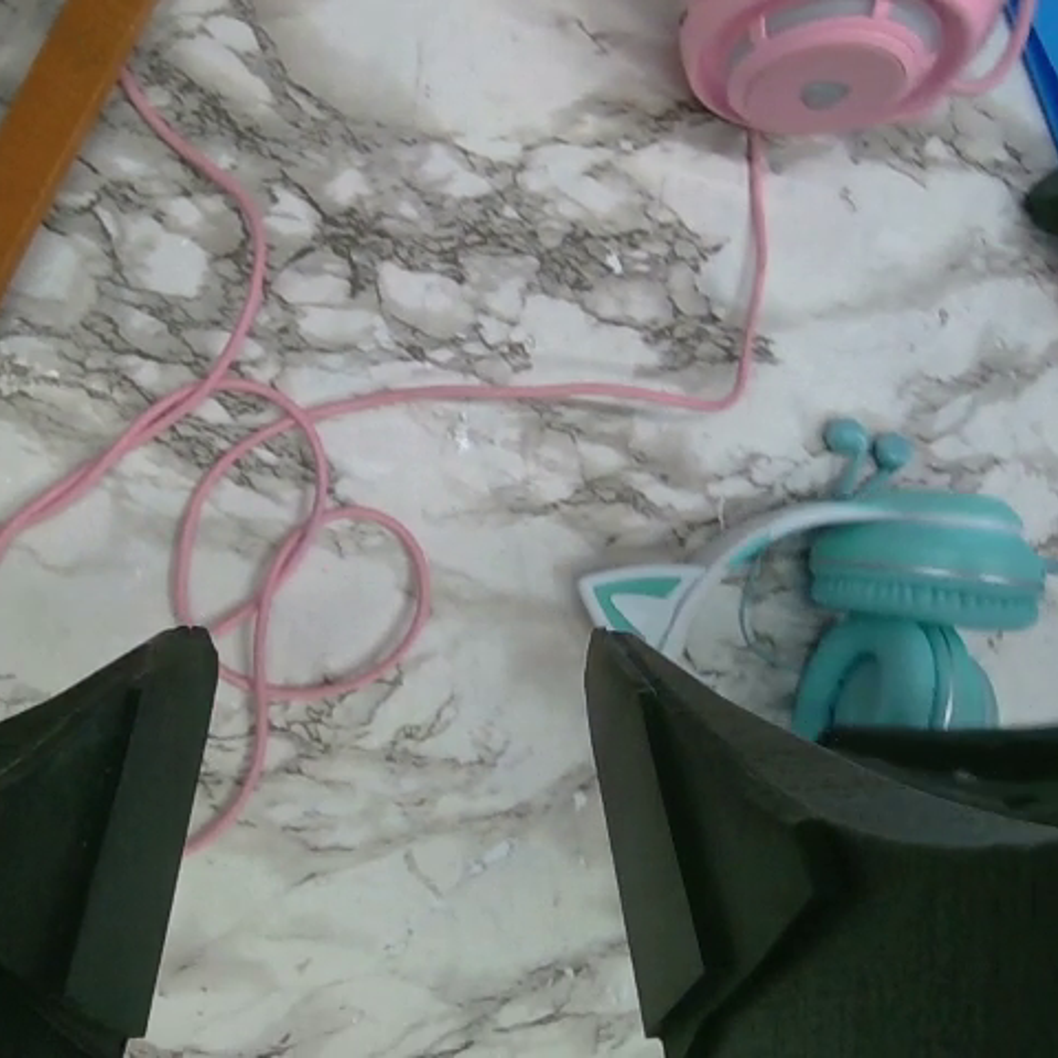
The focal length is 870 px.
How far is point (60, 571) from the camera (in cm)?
28.8
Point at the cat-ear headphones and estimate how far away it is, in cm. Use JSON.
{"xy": [790, 67], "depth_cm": 29.7}
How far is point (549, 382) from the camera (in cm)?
34.5
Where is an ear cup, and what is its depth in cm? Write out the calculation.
Location: (970, 574)
Endpoints: (922, 623), (935, 491)
Apparent size = sqrt((935 - 922)^2 + (623 - 491)^2) = 133 px
Physical size ≈ 5.5 cm
Distance from the camera = focal length * physical size / apparent size = 870 * 5.5 / 133 = 36.0 cm
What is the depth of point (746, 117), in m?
0.33
